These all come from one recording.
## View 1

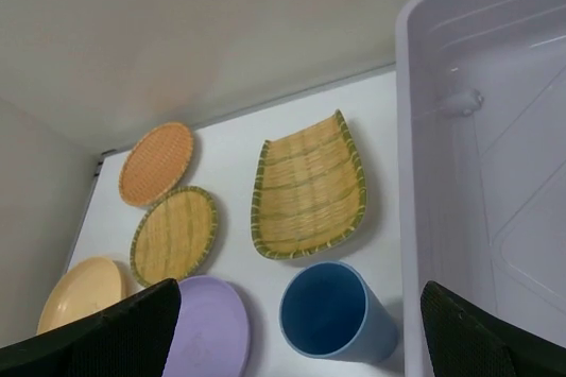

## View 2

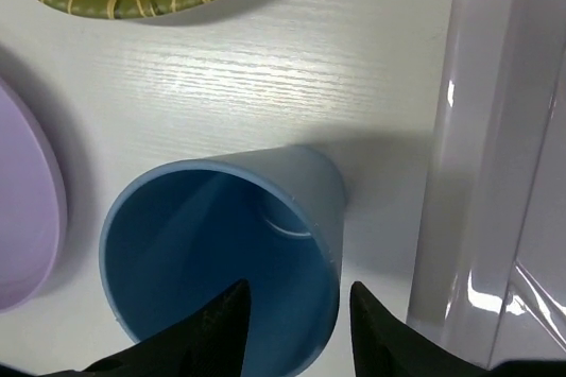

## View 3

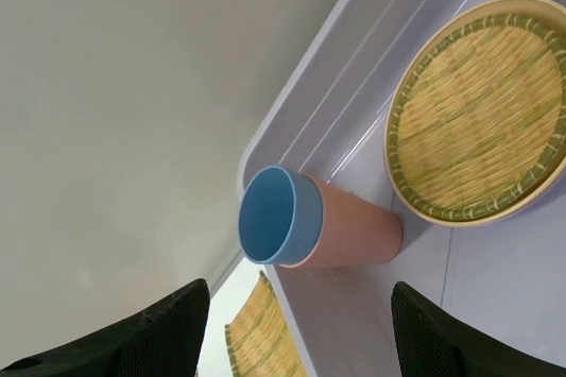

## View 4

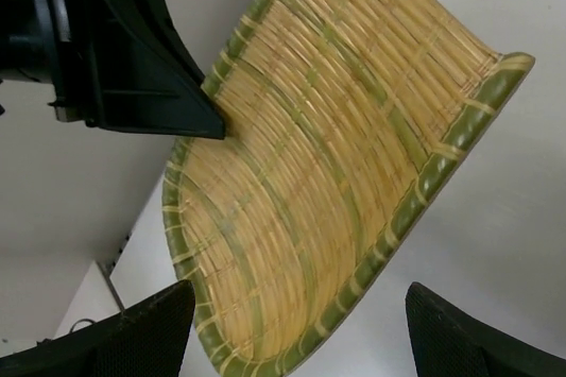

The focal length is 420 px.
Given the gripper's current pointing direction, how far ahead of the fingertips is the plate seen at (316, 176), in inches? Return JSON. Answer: {"value_in": 2.9}
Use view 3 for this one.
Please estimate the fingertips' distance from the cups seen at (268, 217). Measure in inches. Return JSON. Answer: {"value_in": 10.1}
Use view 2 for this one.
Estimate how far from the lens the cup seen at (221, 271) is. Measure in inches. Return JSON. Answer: {"value_in": 8.1}
